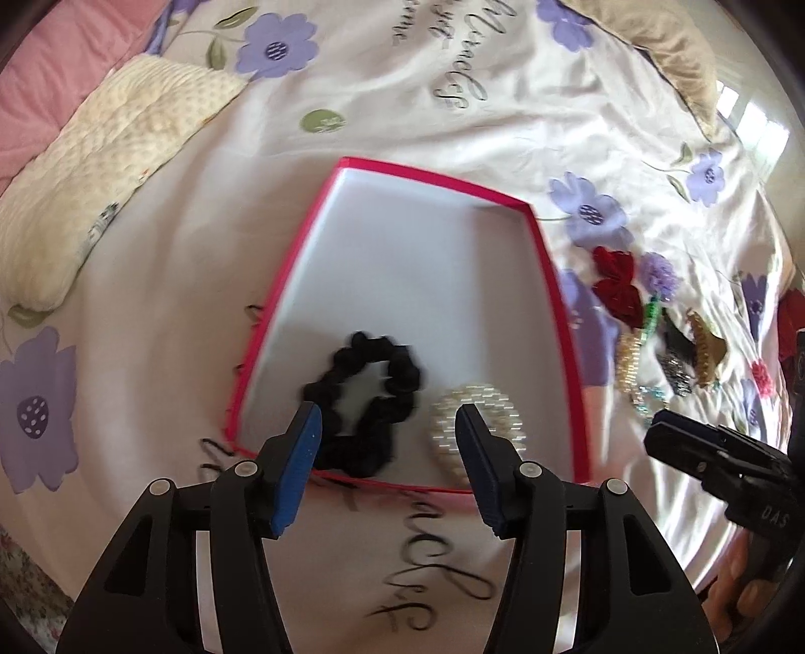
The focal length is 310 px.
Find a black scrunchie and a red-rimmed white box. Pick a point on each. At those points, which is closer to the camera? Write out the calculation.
Black scrunchie: pixel (370, 403), depth ≈ 17.3 cm
Red-rimmed white box: pixel (546, 282), depth ≈ 25.2 cm
Comparison: 17.3 < 25.2
Closer: black scrunchie
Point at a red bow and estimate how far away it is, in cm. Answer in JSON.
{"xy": [617, 284], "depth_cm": 29.9}
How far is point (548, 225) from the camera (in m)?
0.344
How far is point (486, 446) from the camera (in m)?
0.088
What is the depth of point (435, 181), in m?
0.299
